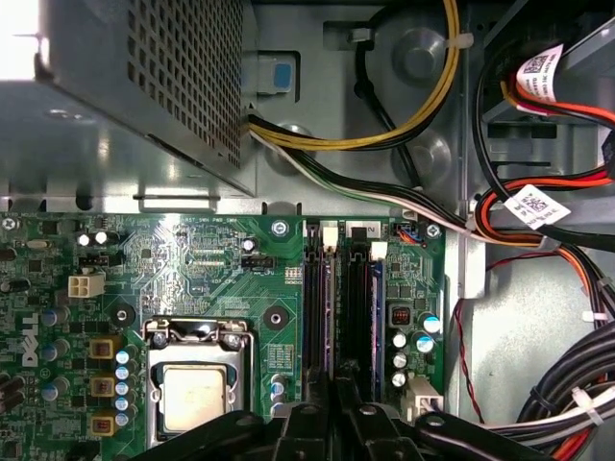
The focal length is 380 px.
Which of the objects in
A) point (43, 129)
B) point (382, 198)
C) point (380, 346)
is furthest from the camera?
point (382, 198)

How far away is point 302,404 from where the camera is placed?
114mm

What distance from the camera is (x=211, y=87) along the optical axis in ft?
0.36

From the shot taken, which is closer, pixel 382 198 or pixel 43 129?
pixel 43 129

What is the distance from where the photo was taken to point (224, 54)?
0.13 m

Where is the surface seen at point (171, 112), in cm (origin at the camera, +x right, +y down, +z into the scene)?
(-2.9, -2.6, 7.9)

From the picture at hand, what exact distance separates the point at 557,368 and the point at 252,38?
7.30 inches

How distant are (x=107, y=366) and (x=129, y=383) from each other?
0.01m

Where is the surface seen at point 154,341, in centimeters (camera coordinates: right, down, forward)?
(-7.3, 5.1, 18.1)

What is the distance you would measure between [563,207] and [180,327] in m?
0.16

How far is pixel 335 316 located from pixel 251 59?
122mm

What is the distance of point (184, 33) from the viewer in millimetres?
87

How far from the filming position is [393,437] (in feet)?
0.30

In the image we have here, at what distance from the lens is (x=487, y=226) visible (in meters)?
0.16

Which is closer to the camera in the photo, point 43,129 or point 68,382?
point 43,129

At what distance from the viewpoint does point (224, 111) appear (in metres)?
0.13

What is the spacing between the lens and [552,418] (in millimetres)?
129

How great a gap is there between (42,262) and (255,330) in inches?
4.33

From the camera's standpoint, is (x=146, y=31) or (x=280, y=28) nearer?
(x=146, y=31)

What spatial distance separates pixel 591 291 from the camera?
14.4 centimetres

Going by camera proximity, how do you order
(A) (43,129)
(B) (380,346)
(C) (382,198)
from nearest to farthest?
(A) (43,129) → (B) (380,346) → (C) (382,198)

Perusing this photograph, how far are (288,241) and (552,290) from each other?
5.46 inches

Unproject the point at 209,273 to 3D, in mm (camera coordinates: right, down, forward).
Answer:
(-47, 19, 183)
